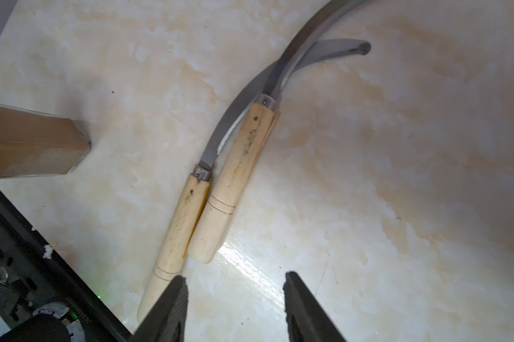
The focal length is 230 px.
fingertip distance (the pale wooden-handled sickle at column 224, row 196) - 85 millimetres
